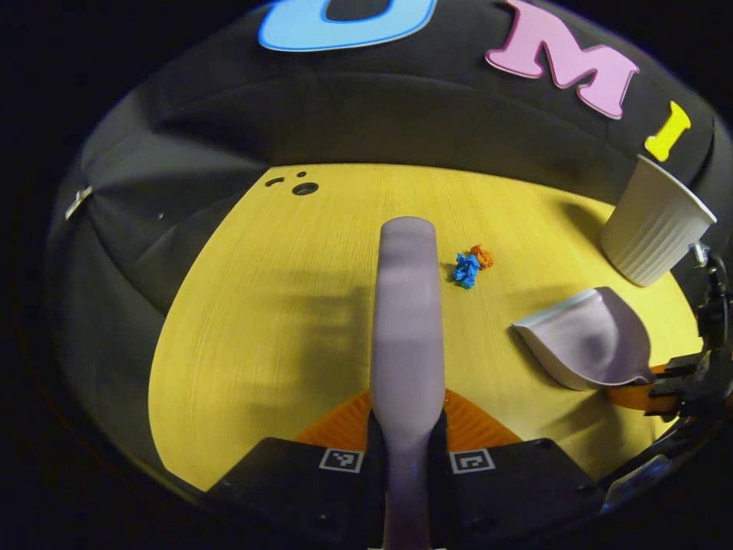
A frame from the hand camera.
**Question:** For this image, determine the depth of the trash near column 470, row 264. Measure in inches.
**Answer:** The trash near column 470, row 264 sits about 11.2 in away.

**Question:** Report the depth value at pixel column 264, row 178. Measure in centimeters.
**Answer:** About 54.2 cm.

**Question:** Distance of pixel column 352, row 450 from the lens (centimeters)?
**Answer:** 7.4 cm or so.

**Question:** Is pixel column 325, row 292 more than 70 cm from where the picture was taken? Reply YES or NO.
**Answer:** NO

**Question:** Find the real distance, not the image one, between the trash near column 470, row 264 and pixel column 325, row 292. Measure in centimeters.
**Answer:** 18.5 cm

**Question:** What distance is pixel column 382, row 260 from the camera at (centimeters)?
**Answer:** Maybe 13.9 cm.

